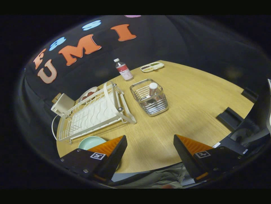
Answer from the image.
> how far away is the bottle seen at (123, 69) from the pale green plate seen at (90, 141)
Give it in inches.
17.0
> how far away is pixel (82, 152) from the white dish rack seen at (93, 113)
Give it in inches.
15.6
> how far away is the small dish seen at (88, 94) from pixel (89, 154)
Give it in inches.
26.1
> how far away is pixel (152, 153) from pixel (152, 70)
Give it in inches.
20.0
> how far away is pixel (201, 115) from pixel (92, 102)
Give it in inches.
22.5
